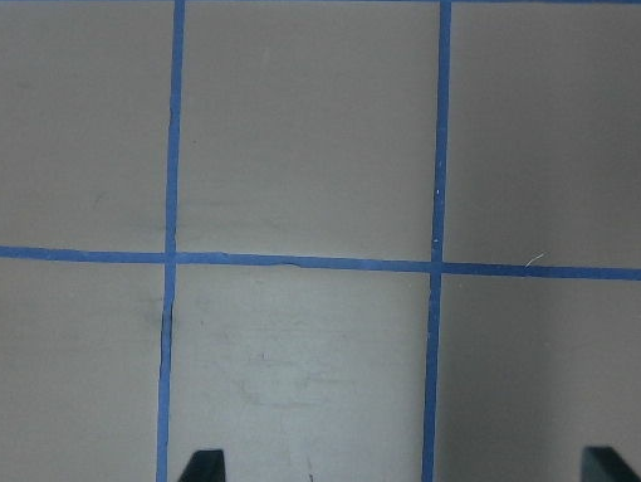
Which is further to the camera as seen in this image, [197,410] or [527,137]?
[197,410]

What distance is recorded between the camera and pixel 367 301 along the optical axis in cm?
51.7

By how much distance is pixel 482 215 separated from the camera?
505 millimetres

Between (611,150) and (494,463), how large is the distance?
0.958ft

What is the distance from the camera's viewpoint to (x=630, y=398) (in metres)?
0.48

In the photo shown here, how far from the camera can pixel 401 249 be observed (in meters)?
0.51

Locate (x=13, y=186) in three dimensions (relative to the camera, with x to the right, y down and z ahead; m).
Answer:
(-0.287, -0.050, 0.562)

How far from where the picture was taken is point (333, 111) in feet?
1.72

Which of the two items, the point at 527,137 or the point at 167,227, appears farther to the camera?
the point at 167,227

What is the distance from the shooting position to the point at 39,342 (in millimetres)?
557

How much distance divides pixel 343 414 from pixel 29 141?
385 millimetres

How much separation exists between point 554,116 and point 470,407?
0.27m

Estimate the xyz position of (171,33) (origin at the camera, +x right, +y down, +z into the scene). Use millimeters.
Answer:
(-136, -190, 544)

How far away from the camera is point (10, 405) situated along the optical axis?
0.56m

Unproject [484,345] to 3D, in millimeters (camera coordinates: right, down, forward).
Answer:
(144, 92, 503)

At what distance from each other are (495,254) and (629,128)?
15.7cm

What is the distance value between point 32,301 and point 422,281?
1.192ft

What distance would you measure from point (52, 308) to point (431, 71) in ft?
1.35

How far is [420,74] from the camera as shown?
0.51 m

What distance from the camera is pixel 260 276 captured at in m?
0.53
